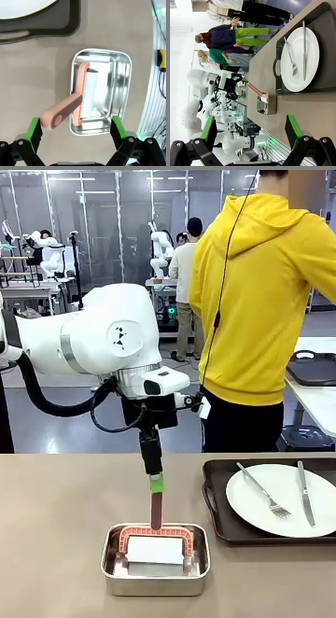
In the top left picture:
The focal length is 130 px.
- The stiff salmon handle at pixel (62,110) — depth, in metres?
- 0.169 metres, roughly.
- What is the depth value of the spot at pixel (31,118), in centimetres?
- It's roughly 28.4 centimetres from the lens.
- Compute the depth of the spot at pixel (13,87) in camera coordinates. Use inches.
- 10.1 inches.
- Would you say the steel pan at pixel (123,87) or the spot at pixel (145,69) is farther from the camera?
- The spot at pixel (145,69) is farther.
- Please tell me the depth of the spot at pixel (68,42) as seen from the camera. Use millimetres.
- Approximately 264 millimetres.
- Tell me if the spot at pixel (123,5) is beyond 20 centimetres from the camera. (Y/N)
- Y
